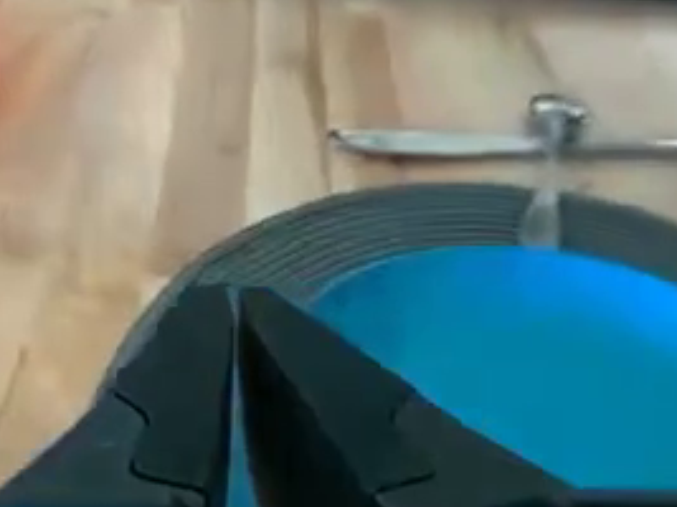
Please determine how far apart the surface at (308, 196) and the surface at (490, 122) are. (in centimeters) roughly 13.7cm
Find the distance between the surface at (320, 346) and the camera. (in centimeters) roughly 8.7cm
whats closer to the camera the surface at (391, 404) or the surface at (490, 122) the surface at (391, 404)
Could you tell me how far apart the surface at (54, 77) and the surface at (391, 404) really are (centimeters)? roughly 44.7cm
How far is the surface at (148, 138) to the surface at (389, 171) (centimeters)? roughly 13.2cm
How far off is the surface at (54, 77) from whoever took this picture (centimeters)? roughly 46.9cm
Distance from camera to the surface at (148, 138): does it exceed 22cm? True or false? true
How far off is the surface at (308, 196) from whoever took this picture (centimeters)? roughly 43.0cm
